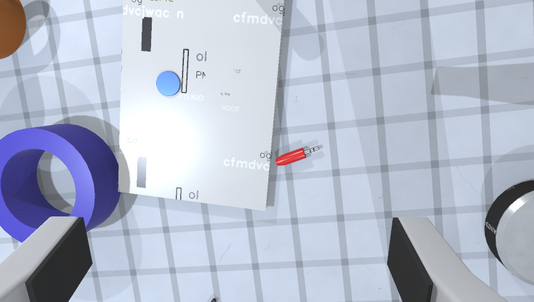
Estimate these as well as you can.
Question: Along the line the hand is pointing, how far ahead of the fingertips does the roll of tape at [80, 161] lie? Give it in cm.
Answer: about 22.2 centimeters

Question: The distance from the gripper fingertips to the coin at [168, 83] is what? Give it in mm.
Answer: about 274 millimeters

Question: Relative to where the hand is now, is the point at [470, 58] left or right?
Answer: right

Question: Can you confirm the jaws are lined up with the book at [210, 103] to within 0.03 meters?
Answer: nope

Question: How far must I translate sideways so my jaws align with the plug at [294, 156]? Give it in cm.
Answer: right 3.2 centimeters

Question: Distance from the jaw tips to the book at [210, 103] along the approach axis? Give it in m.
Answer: about 0.253 meters

